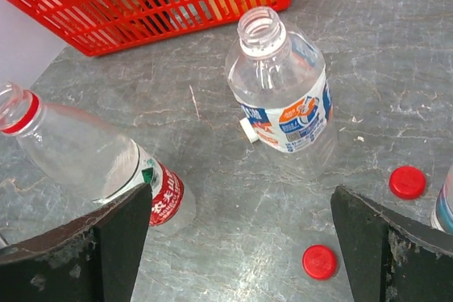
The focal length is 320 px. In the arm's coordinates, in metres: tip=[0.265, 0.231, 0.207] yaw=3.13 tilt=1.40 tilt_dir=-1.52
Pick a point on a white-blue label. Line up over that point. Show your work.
White-blue label: at (297, 125)
Spot straight below the gripper: (305, 259)
Error right in the image: about 0.020 m (measured parallel to the ground, though from here the point appears left of the landing spot)
Error up in the image: about 0.079 m
Image right, in the arm's axes = (cos(yaw), sin(yaw)) = (cos(3.13), sin(3.13)) = (-1.000, 0.012)
Image up, in the arm's axes = (-sin(yaw), cos(yaw)) = (-0.012, -1.000)
Move = error right * image right + error up * image up = 0.020 * (-1.000, 0.012) + 0.079 * (-0.012, -1.000) = (-0.021, -0.079) m
Target = tip + move = (0.265, 0.231) + (-0.021, -0.079) = (0.244, 0.152) m
Length of the move = sqrt((-0.021)^2 + (-0.079)^2) = 0.082 m
Lined up to begin with (within 0.02 m)? 0.082 >= 0.02, so no
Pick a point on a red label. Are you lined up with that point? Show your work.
Red label: at (168, 199)
Spot straight below the gripper: (305, 259)
Error right in the image: about -0.119 m
Error up in the image: about 0.055 m
Image right, in the arm's axes = (cos(yaw), sin(yaw)) = (cos(3.13), sin(3.13)) = (-1.000, 0.012)
Image up, in the arm's axes = (-sin(yaw), cos(yaw)) = (-0.012, -1.000)
Move = error right * image right + error up * image up = -0.119 * (-1.000, 0.012) + 0.055 * (-0.012, -1.000) = (0.118, -0.056) m
Target = tip + move = (0.265, 0.231) + (0.118, -0.056) = (0.383, 0.175) m
Length of the move = sqrt(0.118^2 + (-0.056)^2) = 0.131 m
Lined up (within 0.02 m)? 0.131 >= 0.02, so no
